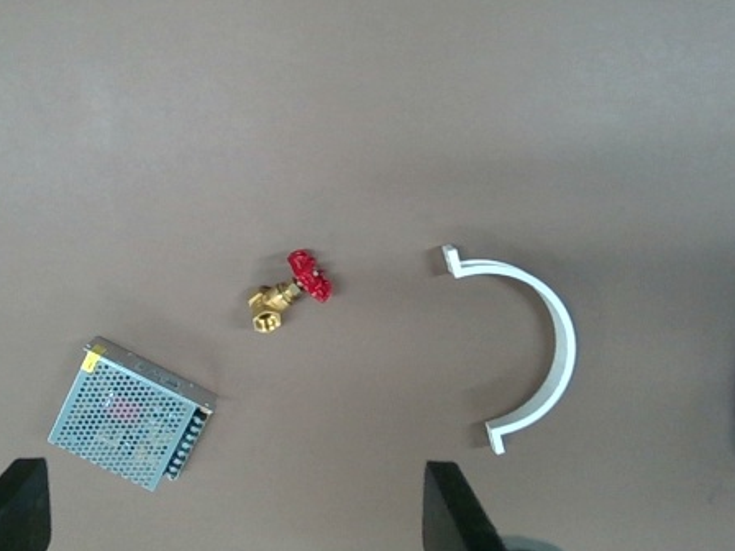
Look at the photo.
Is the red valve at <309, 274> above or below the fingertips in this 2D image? above
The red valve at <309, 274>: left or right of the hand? right
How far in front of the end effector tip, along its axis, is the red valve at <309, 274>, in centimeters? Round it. 38 centimeters
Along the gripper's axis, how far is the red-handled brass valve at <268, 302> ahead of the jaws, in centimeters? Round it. 40 centimeters
